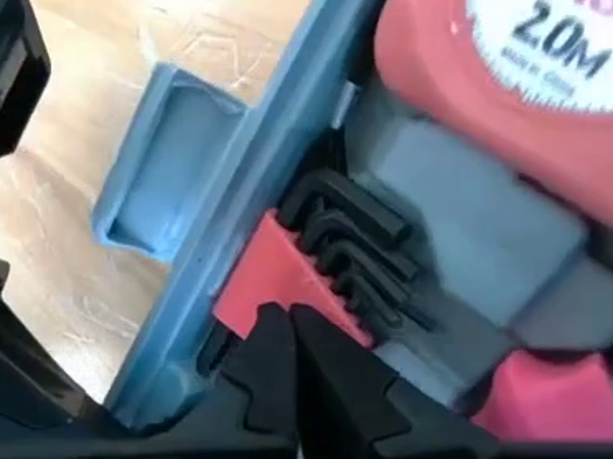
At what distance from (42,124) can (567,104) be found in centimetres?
15.0

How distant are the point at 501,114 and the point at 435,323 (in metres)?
0.039

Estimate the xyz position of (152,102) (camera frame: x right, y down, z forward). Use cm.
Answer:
(-3.1, -2.6, 10.6)

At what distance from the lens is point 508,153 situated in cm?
8.7

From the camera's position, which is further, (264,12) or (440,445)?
(264,12)

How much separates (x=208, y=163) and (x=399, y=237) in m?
0.044

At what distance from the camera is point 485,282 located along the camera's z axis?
0.313 feet

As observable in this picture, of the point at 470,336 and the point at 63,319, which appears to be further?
the point at 63,319

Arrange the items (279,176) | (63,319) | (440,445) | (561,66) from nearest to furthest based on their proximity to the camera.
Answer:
(440,445) < (561,66) < (279,176) < (63,319)

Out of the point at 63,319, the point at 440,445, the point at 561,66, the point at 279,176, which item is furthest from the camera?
the point at 63,319

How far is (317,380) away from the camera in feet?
0.271

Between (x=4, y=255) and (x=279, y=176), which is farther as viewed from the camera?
(x=4, y=255)

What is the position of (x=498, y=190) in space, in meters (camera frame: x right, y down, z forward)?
(0.031, -0.006, 0.093)

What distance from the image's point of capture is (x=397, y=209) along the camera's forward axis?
10.2 cm

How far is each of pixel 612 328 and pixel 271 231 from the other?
0.062 metres

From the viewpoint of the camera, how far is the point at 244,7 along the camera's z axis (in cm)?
13.0

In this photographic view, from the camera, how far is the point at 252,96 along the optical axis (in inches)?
5.07

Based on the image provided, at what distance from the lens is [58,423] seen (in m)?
0.107

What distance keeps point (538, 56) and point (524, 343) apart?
47mm

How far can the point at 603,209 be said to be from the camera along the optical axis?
82 millimetres

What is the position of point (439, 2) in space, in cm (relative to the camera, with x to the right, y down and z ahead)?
(2.1, -3.6, 8.9)

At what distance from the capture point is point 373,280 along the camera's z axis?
0.102 m
